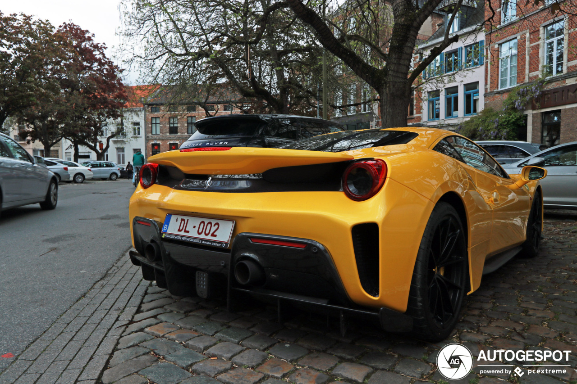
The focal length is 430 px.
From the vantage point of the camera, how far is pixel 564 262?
177 inches

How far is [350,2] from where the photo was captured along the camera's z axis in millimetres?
9133

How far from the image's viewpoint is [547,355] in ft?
7.68

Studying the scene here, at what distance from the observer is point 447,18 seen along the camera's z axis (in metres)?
30.8

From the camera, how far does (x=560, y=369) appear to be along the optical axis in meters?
2.18

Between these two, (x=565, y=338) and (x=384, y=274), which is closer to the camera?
(x=384, y=274)

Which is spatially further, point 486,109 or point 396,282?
point 486,109

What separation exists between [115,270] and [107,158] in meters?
60.6

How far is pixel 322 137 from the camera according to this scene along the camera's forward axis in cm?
331

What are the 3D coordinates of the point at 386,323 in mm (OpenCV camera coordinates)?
(479, 642, 2115)

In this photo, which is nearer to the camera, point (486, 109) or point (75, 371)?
point (75, 371)

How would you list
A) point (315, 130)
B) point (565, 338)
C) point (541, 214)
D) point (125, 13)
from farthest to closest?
point (125, 13) → point (315, 130) → point (541, 214) → point (565, 338)

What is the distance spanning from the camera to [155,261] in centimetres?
296

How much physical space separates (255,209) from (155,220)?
92cm

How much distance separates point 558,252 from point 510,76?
909 inches

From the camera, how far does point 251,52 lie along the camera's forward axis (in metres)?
15.6

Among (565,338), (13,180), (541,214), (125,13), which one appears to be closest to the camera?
(565,338)

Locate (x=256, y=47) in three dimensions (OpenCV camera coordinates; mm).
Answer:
(-1130, -5128, 15461)

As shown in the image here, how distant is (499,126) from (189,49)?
57.2ft

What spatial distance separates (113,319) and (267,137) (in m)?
3.52

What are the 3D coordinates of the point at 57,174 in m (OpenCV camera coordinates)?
(-12.96, -0.96, 24.45)

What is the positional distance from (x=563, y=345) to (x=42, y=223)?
7.89 metres

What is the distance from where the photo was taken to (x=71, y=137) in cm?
3831
